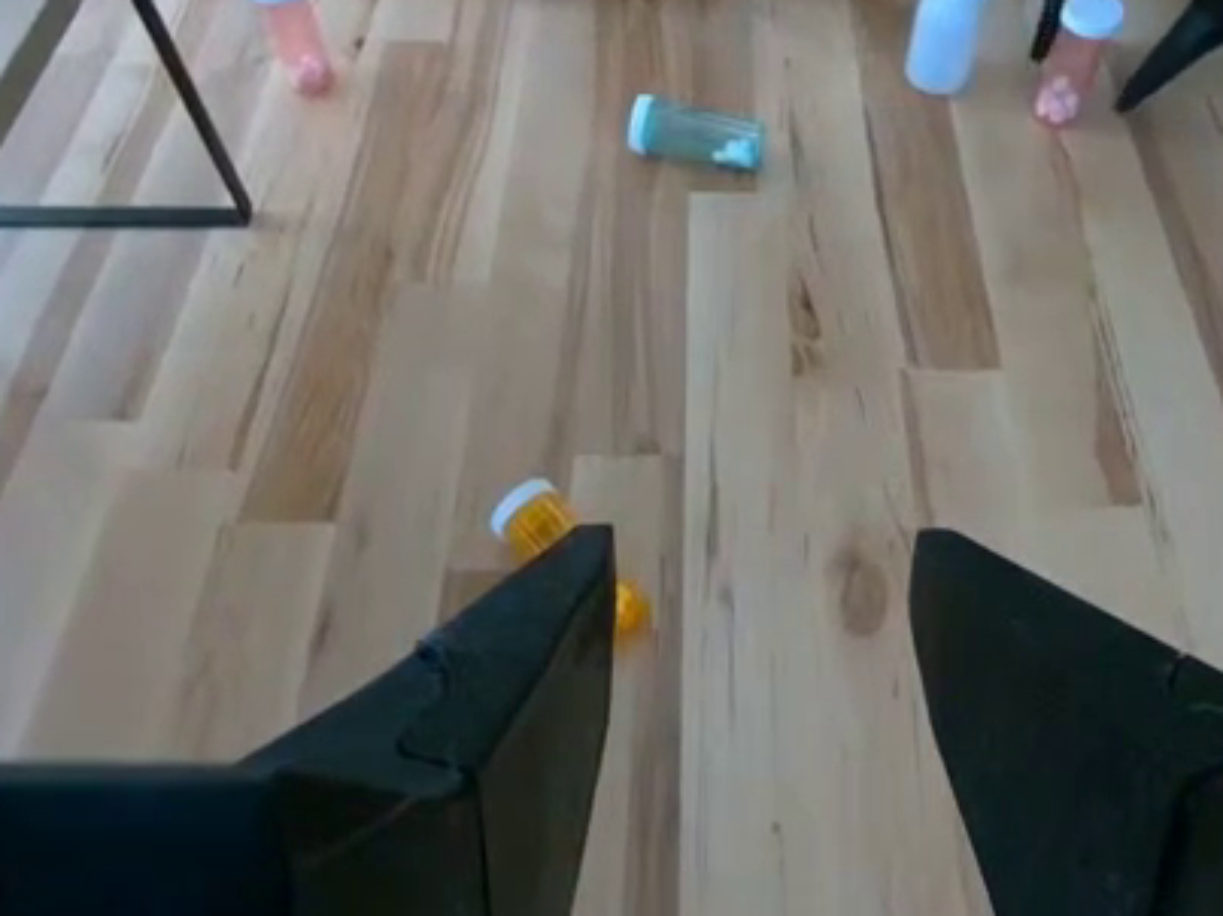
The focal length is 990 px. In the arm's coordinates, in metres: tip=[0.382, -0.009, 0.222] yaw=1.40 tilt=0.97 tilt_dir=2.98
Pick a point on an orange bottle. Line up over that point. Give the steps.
Orange bottle: pixel (529, 520)
Spot straight below the gripper: (739, 907)
Offset right in the image ≈ -0.071 m
Offset up in the image ≈ 0.120 m
Image right, in the arm's axes = (cos(yaw), sin(yaw)) = (cos(1.40), sin(1.40)) = (0.170, 0.985)
Image up, in the arm's axes = (-sin(yaw), cos(yaw)) = (-0.985, 0.170)
Move = offset right × image right + offset up × image up = -0.071 × (0.170, 0.985) + 0.120 × (-0.985, 0.170) = (-0.130, -0.050) m
New position = tip + move = (0.382, -0.009) + (-0.130, -0.050) = (0.252, -0.059) m
Length of the move = √((-0.130)² + (-0.050)²) = 0.139 m
Lined up to begin with (within 0.02 m)? 0.139 ≥ 0.02, so no
